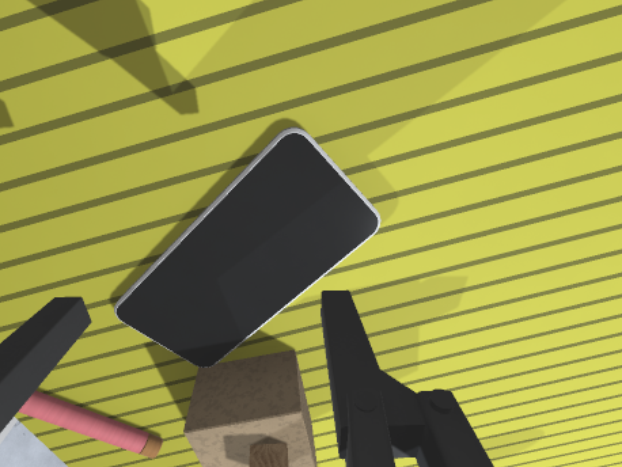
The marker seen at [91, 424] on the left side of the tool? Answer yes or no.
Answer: Yes.
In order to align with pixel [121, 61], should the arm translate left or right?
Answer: Left.
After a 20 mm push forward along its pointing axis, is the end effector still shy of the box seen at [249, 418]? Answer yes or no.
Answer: Yes.
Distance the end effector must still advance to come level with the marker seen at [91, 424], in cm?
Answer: 6.9 cm.
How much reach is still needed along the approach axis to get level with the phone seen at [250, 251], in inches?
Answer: 3.1 in.
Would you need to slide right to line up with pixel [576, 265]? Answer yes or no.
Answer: Yes.
